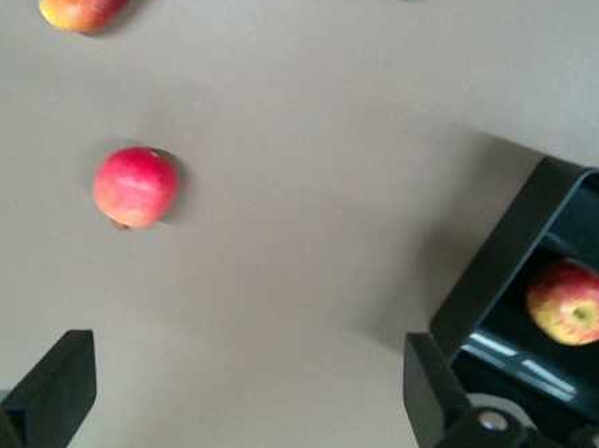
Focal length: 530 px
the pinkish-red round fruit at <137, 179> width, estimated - 8 cm
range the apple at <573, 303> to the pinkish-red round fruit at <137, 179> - 42 cm
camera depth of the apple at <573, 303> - 47 cm
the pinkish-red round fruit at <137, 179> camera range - 50 cm
